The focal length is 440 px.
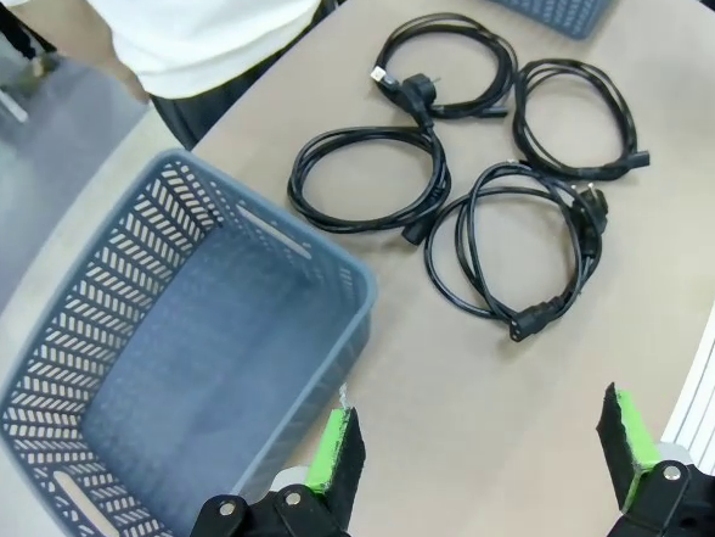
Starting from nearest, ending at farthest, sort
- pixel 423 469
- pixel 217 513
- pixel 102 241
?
pixel 217 513
pixel 102 241
pixel 423 469

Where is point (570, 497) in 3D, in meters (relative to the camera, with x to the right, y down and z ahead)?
(0.195, 0.208, 0.332)

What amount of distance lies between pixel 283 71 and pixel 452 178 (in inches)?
10.26

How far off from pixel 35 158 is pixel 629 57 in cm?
240.0

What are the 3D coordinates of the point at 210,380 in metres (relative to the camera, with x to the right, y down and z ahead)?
(-0.140, 0.106, 0.396)

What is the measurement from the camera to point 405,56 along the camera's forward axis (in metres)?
0.510

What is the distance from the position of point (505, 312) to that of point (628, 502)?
0.309 metres

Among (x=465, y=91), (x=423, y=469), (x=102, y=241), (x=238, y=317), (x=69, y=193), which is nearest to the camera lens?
(x=102, y=241)

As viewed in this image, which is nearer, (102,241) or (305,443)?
(102,241)

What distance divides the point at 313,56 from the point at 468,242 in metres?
0.322

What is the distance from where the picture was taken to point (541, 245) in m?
0.414

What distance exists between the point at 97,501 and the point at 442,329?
14.03 inches

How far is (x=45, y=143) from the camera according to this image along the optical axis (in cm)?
179.1

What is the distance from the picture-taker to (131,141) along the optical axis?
1.681 metres

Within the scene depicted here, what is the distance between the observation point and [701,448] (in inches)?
17.13

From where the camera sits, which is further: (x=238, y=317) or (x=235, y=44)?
(x=235, y=44)

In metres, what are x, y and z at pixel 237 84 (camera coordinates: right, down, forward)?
(-0.168, -0.257, 0.567)

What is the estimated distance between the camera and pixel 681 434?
44.3cm

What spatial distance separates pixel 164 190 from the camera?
0.361 meters

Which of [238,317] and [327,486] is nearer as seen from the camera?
[327,486]

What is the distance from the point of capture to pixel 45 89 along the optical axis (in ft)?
6.383

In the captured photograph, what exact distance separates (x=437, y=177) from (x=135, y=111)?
1.823 m

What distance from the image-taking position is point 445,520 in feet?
1.112
